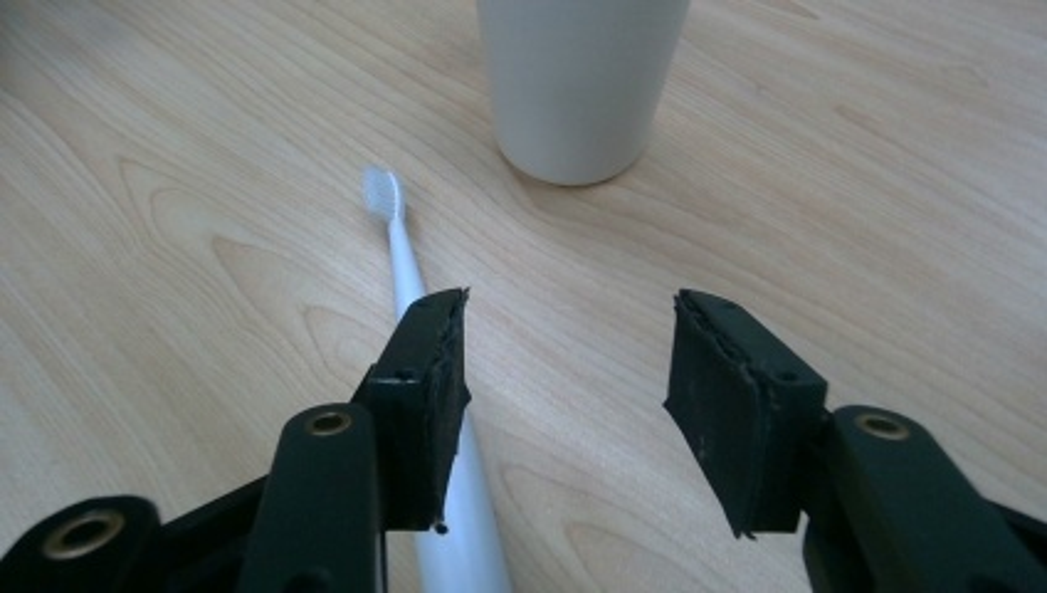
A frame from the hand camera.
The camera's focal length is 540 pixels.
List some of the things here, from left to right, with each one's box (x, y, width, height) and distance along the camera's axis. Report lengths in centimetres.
- white electric toothbrush: [363, 166, 148, 427]; 15.7 cm
- white cup: [477, 0, 212, 185]; 18.2 cm

